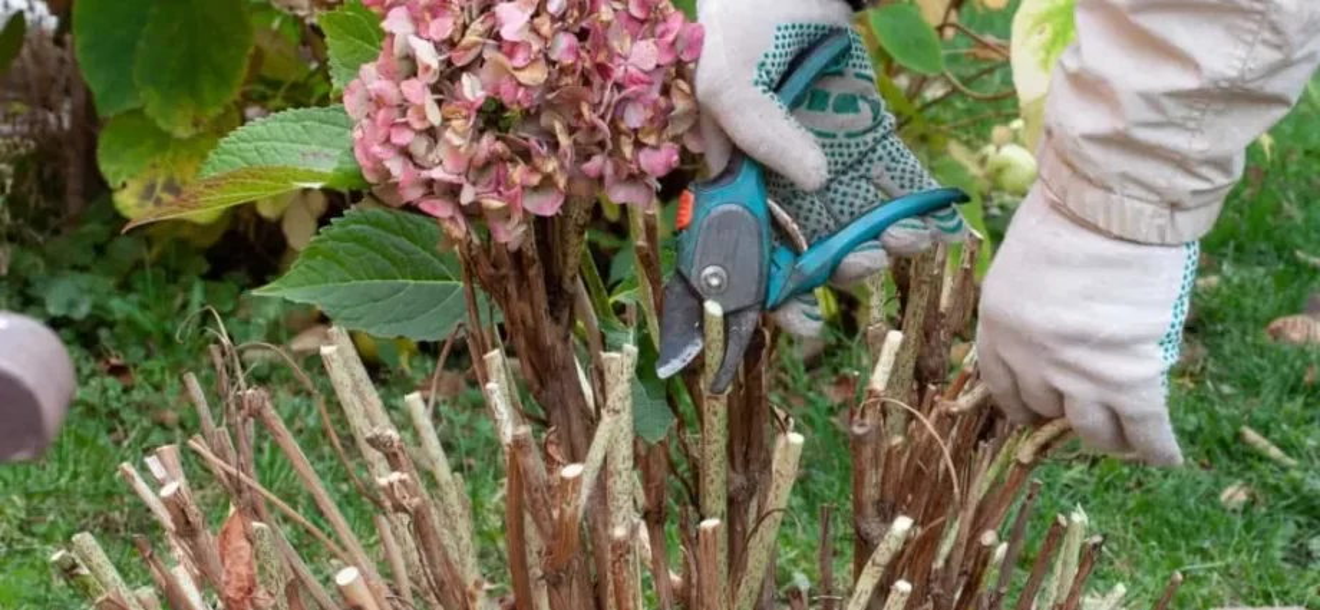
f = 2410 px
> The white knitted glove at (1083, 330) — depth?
1190 mm from the camera.
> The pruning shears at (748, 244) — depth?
1228 mm from the camera.
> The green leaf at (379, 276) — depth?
1327 mm from the camera.
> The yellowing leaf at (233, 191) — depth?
1283 mm from the camera.
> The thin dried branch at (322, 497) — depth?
1378 mm from the camera.
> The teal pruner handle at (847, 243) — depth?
1243 mm from the camera.
